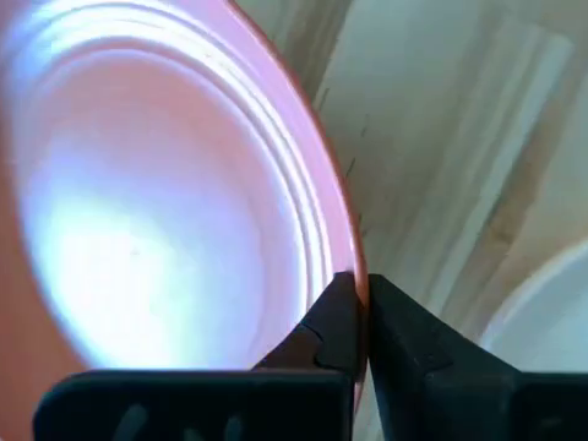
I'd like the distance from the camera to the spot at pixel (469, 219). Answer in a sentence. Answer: The z-distance from the camera to the spot at pixel (469, 219) is 0.168m.
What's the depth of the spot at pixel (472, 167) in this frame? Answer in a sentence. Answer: The camera's distance to the spot at pixel (472, 167) comes out to 0.163m.
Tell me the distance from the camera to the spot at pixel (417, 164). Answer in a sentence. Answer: The range from the camera to the spot at pixel (417, 164) is 0.165m.
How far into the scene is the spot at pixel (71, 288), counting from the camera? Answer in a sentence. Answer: From the viewpoint of this photo, the spot at pixel (71, 288) is 0.169m away.
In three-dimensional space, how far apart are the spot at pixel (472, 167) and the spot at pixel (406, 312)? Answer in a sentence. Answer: The actual distance between the spot at pixel (472, 167) and the spot at pixel (406, 312) is close to 0.108m.
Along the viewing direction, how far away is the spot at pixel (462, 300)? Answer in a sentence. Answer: The picture puts the spot at pixel (462, 300) at a depth of 0.176m.
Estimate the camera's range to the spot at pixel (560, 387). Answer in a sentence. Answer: In this image, the depth of the spot at pixel (560, 387) is roughly 0.034m.
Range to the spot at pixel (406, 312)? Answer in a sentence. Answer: The camera sees the spot at pixel (406, 312) at a depth of 0.079m.
